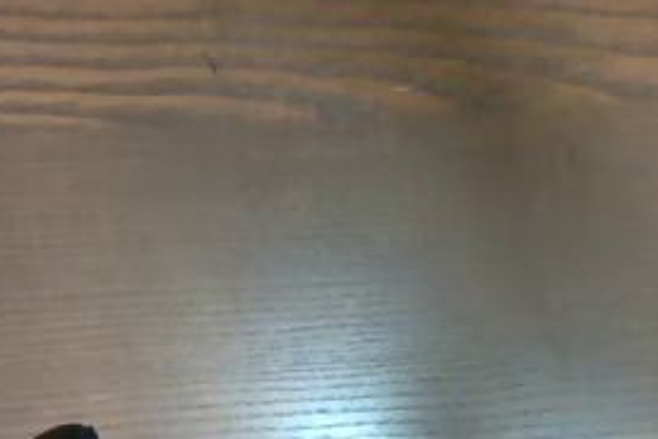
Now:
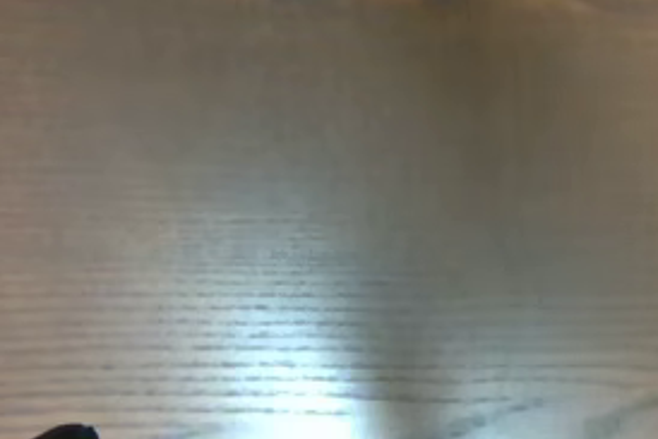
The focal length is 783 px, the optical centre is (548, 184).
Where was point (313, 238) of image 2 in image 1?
[369, 340]
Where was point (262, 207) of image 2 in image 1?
[320, 314]
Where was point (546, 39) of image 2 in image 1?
[578, 133]
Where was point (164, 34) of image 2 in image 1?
[222, 159]
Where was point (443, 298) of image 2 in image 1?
[497, 390]
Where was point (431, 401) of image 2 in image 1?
out of view
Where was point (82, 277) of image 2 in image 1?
[155, 392]
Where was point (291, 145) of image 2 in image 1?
[344, 253]
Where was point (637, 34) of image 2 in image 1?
out of view
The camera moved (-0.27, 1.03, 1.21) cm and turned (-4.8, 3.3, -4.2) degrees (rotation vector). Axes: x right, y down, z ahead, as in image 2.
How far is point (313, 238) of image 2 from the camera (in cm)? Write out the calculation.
In image 1: (369, 340)
Lens distortion: small
Without the rotation = (369, 340) rotated by (4.8, -3.3, 4.2) degrees = (315, 260)
Parallax in y = 260 − 238 = 22 px
Pixels from centre = 260 − 184 = 76 px
Depth = (focal length × move down − pixels from centre × move ahead) / parallax = (783 × 1.03 − 76 × 1.21) / 22 = (806.49 − 91.96) / 22 = 714.53 / 22 = 32.5 cm
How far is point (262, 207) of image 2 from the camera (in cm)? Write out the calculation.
In image 1: (320, 314)
Lens distortion: small
Without the rotation = (320, 314) rotated by (4.8, -3.3, 4.2) degrees = (266, 230)
Parallax in y = 230 − 207 = 23 px
Pixels from centre = 230 − 184 = 46 px
Depth = (focal length × move down − pixels from centre × move ahead) / parallax = (783 × 1.03 − 46 × 1.21) / 23 = (806.49 − 55.66) / 23 = 750.83 / 23 = 32.6 cm
